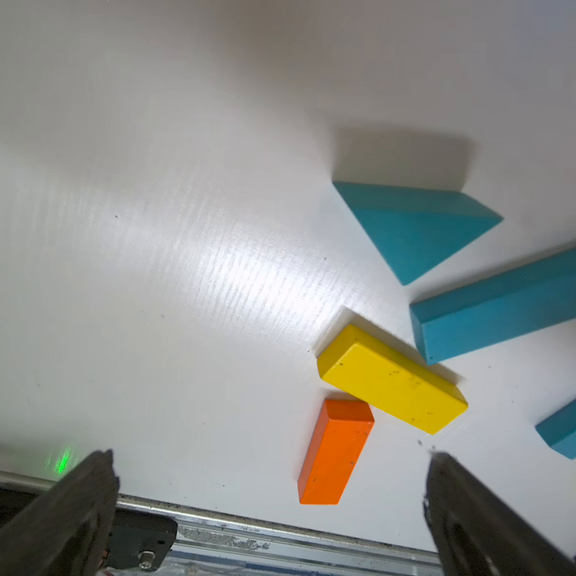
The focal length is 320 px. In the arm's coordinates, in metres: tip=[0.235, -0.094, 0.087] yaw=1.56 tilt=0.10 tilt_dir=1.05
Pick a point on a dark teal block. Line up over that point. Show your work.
Dark teal block: at (558, 289)
Where the gripper would land: (257, 311)
Offset right in the image ~ 0.140 m
Offset up in the image ~ 0.017 m
Image right, in the arm's axes = (cos(yaw), sin(yaw)) = (cos(1.56), sin(1.56)) = (0.011, 1.000)
Image up, in the arm's axes = (-sin(yaw), cos(yaw)) = (-1.000, 0.011)
Move = offset right * image right + offset up * image up = 0.140 * (0.011, 1.000) + 0.017 * (-1.000, 0.011) = (-0.015, 0.140) m
Goal = tip + move = (0.235, -0.094) + (-0.015, 0.140) = (0.220, 0.046) m
Length of the move = sqrt((-0.015)**2 + 0.140**2) = 0.141 m
Lined up to begin with (within 0.02 m)? 0.141 >= 0.02, so no
